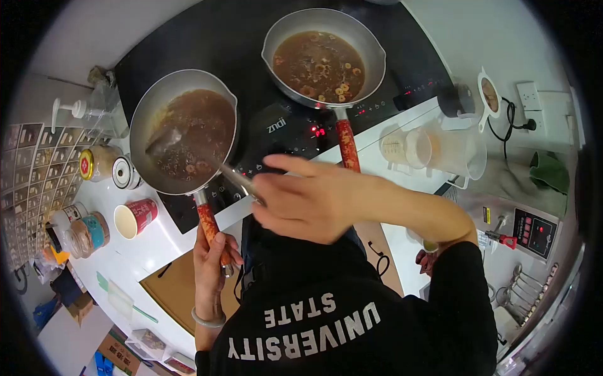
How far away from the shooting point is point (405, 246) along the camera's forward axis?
1.869 ft

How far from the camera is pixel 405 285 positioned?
2.006 ft

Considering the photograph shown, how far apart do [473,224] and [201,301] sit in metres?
0.47

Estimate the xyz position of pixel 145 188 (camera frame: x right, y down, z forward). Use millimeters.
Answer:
(-420, -2, 397)

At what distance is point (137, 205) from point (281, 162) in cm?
41.1

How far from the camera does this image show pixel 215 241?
27.3 cm

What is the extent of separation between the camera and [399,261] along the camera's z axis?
0.58m

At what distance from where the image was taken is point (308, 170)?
179 millimetres

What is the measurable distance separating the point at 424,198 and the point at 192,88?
45.6 cm

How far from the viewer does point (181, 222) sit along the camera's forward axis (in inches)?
14.64

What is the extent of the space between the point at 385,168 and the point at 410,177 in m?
0.10

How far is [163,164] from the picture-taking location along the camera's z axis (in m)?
0.33

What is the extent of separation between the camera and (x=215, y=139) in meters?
0.34

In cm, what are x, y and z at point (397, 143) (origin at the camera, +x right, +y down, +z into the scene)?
(23.6, -11.0, 42.4)

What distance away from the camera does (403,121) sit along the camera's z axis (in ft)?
1.65

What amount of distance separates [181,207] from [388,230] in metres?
0.58

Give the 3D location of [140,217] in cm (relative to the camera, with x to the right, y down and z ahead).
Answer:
(-37.8, 6.7, 33.4)
